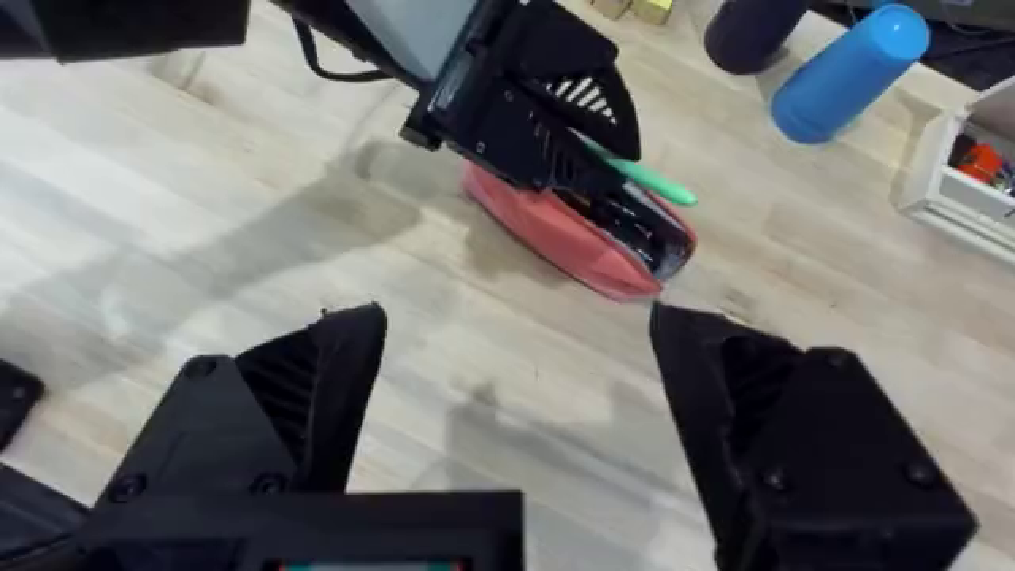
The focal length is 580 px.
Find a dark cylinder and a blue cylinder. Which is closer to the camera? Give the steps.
Dark cylinder: at (752, 24), depth ≈ 56.0 cm
Blue cylinder: at (854, 70), depth ≈ 50.6 cm
Comparison: 50.6 < 56.0
Closer to the camera: blue cylinder
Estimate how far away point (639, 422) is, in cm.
54.0
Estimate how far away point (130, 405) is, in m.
0.508
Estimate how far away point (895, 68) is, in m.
0.489
